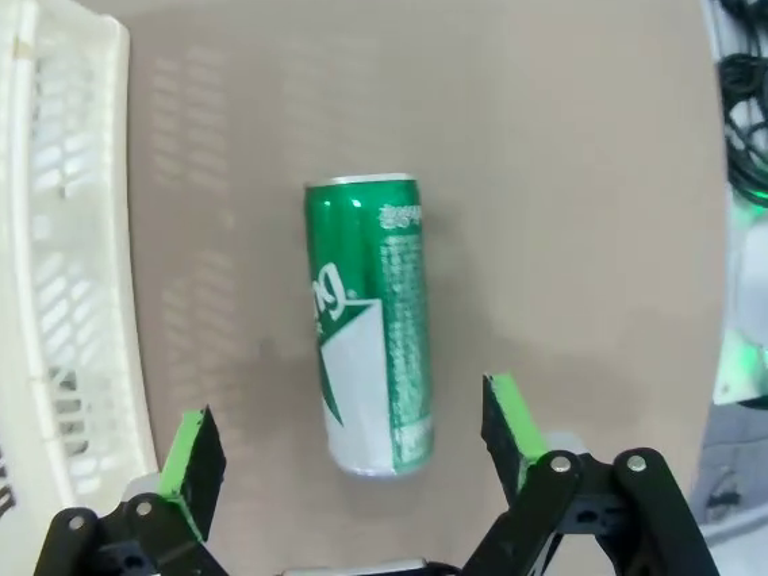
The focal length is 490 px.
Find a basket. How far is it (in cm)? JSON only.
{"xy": [27, 421], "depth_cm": 16.5}
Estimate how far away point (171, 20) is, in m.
0.244
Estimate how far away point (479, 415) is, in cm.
25.2
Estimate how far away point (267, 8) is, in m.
0.239
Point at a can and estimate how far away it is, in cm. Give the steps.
Location: (364, 218)
Edge pixels: (317, 330), (426, 322)
Apparent span = √((426 - 317)² + (330 - 322)²) = 109 px
Physical span ≈ 4.7 cm
Distance = focal length × physical span / apparent span = 490 × 4.7 / 109 = 21.1 cm
